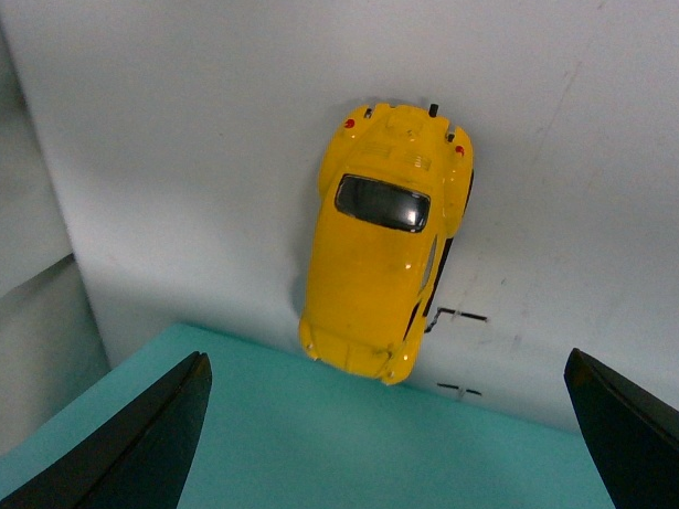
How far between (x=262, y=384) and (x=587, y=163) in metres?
0.152

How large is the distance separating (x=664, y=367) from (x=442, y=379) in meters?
0.083

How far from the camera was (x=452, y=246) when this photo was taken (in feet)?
0.529

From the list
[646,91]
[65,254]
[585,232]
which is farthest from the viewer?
[65,254]

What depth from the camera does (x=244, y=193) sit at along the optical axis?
0.179 meters

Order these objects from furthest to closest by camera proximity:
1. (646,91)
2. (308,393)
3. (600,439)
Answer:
1. (308,393)
2. (646,91)
3. (600,439)

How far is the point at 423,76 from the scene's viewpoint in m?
0.136

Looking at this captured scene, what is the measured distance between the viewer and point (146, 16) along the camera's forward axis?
6.06 inches

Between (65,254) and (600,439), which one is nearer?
(600,439)

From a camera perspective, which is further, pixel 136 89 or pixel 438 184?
pixel 136 89

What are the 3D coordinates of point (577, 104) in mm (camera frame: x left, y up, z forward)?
(-69, 43, 126)

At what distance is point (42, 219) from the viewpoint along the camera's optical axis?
209 millimetres

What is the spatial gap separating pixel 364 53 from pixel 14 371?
21.3cm

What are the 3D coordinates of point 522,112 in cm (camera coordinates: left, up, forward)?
(-5.5, 4.3, 13.2)

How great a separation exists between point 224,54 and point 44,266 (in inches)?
5.66

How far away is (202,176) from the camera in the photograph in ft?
0.594

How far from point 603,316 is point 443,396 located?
0.249ft

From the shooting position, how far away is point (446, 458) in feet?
0.555

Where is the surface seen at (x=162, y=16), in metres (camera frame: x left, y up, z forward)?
(0.061, 0.082, 0.152)

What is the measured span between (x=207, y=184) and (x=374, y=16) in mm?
93

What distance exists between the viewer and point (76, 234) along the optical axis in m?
0.225

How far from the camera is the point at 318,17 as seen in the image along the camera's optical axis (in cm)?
13.7

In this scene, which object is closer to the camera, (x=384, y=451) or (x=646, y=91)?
(x=646, y=91)
